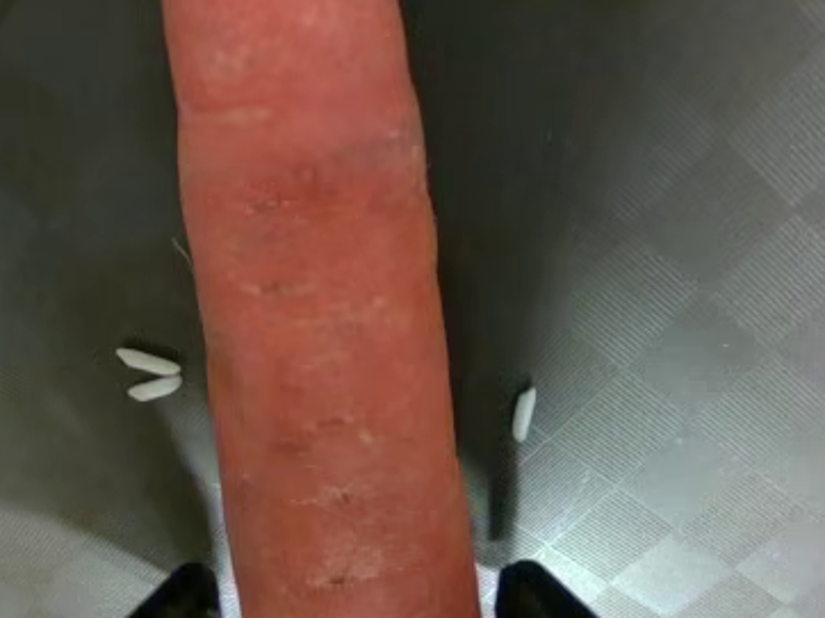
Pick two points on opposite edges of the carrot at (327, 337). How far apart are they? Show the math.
True span ≈ 2.2 cm
Edges: (207, 354), (444, 321)
Span in the image = sqrt((444 - 207)^2 + (354 - 321)^2) = 239 px
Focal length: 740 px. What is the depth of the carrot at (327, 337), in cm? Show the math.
Depth = focal length * true span / span in the image = 740 * 2.2 / 239 = 6.8 cm
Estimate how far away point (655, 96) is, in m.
0.072
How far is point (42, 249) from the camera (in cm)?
7.7
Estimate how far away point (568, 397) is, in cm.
8.8
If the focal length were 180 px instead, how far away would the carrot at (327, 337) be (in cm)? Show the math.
Depth = focal length * true span / span in the image = 180 * 2.2 / 239 = 1.7 cm
